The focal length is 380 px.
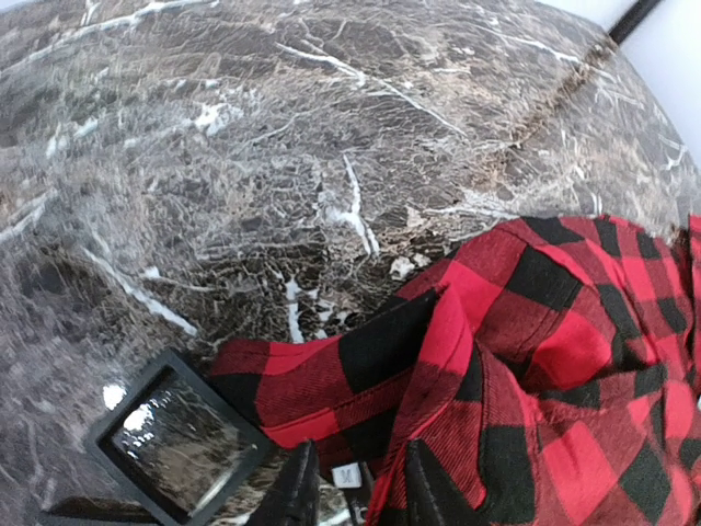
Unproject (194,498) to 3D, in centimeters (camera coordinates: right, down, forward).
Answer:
(-7.5, 11.8, 15.2)

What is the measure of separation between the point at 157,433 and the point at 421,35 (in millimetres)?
382

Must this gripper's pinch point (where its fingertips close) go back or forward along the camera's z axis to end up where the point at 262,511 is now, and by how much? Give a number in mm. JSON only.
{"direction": "back", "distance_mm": 30}

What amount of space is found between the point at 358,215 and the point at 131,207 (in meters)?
0.138

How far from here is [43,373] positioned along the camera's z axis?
152 millimetres

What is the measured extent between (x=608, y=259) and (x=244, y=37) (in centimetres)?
32.7

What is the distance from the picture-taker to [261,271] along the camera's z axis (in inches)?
7.97

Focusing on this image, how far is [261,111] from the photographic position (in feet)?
0.786

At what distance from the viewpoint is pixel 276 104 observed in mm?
244

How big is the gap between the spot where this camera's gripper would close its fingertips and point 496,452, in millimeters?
56

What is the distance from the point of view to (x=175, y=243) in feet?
0.643

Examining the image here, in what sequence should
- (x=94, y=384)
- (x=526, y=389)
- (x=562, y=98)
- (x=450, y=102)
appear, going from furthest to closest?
(x=562, y=98) → (x=450, y=102) → (x=526, y=389) → (x=94, y=384)

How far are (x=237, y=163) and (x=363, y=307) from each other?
11.6 cm

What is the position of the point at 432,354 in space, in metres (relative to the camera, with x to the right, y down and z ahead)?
(0.031, 0.033, 0.129)

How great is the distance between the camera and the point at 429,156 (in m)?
0.259

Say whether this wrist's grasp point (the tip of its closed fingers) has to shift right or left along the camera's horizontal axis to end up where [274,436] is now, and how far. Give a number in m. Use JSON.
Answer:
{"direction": "left", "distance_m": 0.032}

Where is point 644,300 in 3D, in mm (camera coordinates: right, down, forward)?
(248, 33, 241)

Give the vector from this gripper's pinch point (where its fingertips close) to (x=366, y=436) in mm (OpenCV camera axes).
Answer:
(6, 14, 43)

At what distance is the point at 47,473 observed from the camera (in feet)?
0.440

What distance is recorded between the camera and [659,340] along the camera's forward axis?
221mm

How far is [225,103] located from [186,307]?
5.59 inches

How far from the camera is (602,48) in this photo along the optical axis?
0.453 metres

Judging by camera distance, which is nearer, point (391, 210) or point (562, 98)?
point (391, 210)

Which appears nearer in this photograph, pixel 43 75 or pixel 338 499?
pixel 338 499

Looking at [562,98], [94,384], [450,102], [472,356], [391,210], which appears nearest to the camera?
[472,356]

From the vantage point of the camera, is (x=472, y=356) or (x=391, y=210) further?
(x=391, y=210)

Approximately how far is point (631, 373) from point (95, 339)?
0.976ft
